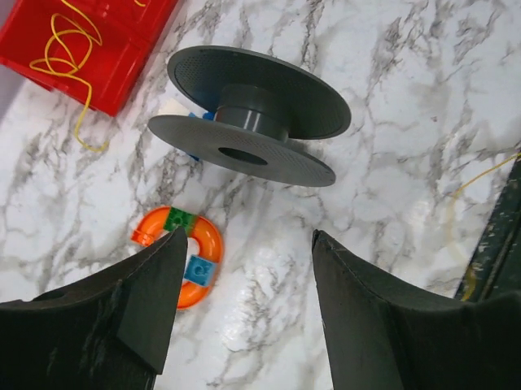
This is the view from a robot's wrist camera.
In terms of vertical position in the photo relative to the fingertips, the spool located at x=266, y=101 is further up.
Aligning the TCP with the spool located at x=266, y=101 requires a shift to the right.
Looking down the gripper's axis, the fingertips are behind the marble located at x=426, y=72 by 32.1 cm.
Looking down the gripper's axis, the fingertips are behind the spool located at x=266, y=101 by 19.0 cm.
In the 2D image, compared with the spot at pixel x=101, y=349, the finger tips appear higher.
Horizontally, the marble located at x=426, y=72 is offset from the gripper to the right.
